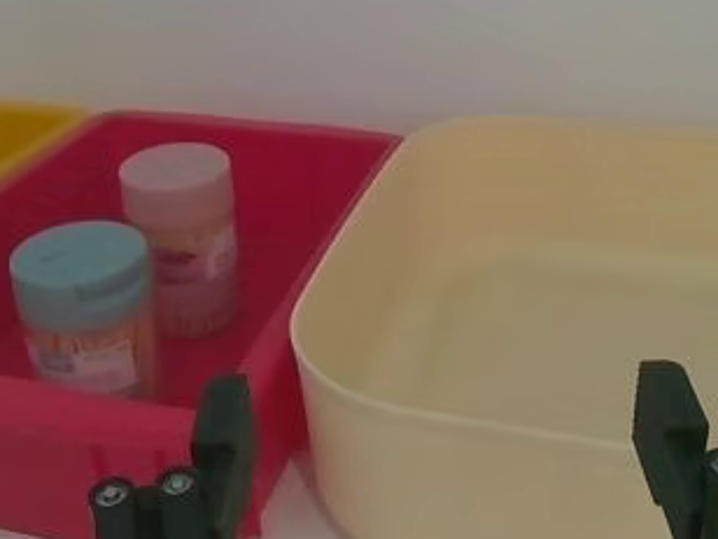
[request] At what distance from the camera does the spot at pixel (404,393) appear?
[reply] approximately 40.4 centimeters
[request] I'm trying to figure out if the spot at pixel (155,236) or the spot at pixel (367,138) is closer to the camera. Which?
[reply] the spot at pixel (155,236)
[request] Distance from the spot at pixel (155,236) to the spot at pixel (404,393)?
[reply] approximately 12.7 centimeters
